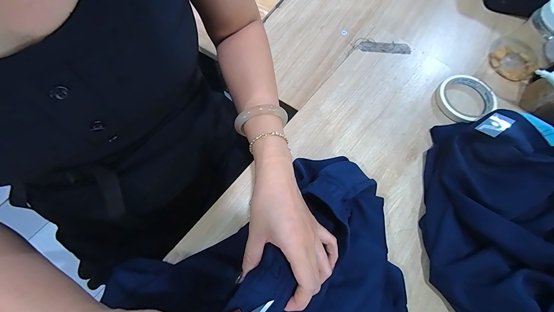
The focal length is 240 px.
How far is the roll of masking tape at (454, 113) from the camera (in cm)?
41.9
